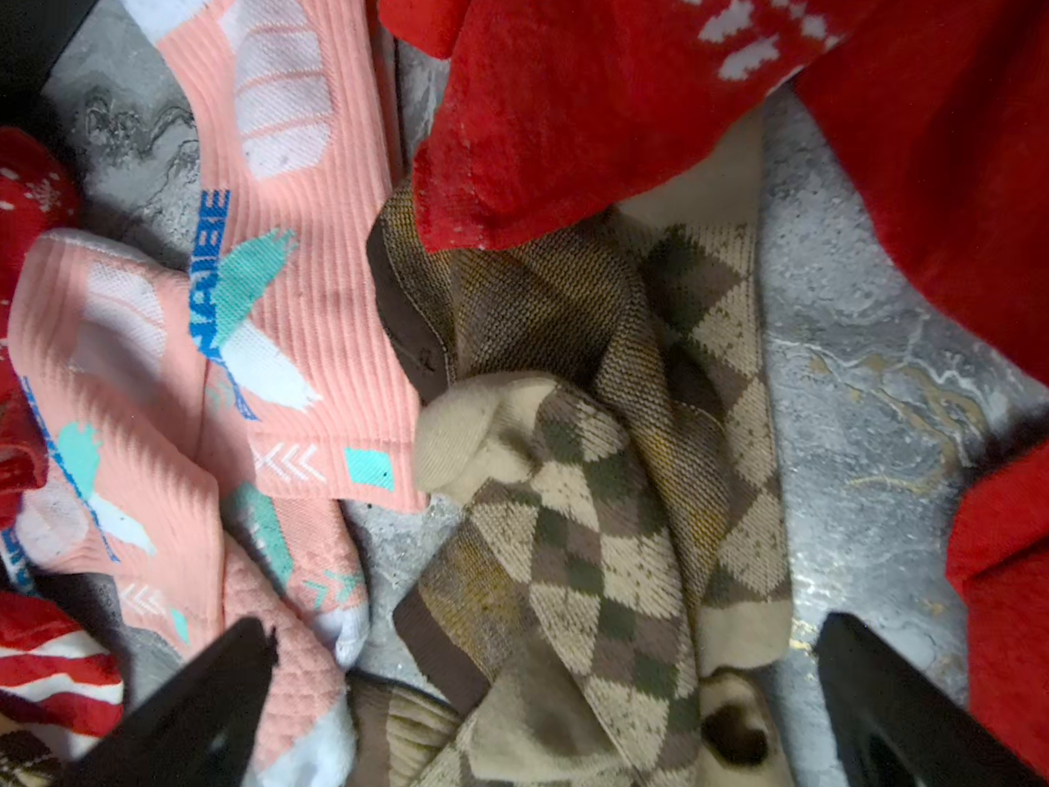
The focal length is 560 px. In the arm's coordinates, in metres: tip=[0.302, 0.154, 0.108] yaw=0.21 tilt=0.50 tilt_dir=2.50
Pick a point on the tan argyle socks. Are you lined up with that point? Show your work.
Tan argyle socks: pixel (581, 534)
Going straight down, the gripper lands at: (630, 517)
Offset right in the picture ≈ -0.017 m
Offset up in the picture ≈ -0.012 m
Picture right, in the arm's axes = (cos(yaw), sin(yaw)) = (cos(0.21), sin(0.21)) = (0.978, 0.208)
Picture up, in the arm's axes = (-sin(yaw), cos(yaw)) = (-0.208, 0.978)
Move = offset right × picture right + offset up × picture up = -0.017 × (0.978, 0.208) + (-0.012) × (-0.208, 0.978) = (-0.014, -0.015) m
New position = tip + move = (0.302, 0.154) + (-0.014, -0.015) = (0.288, 0.139) m
Length of the move = √((-0.014)² + (-0.015)²) = 0.021 m
Lined up (within 0.02 m)? 0.021 ≥ 0.02, so no
